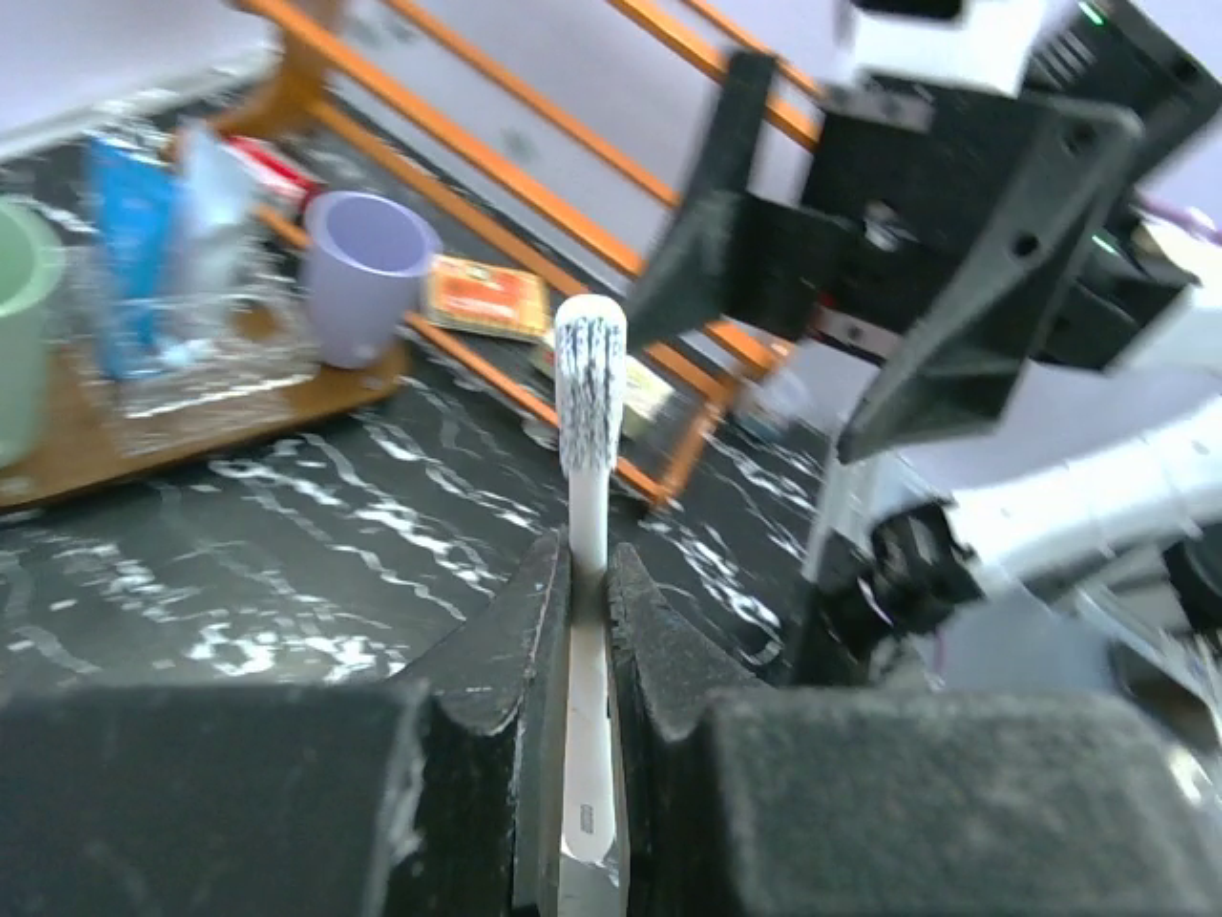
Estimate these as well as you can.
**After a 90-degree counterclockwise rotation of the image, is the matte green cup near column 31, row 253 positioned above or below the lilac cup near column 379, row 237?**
below

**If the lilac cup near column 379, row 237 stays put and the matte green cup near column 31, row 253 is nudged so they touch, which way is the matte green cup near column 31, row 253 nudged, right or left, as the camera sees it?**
right

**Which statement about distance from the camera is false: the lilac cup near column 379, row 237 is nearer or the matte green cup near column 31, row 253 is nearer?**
the lilac cup is nearer

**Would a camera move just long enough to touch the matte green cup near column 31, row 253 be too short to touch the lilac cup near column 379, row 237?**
yes

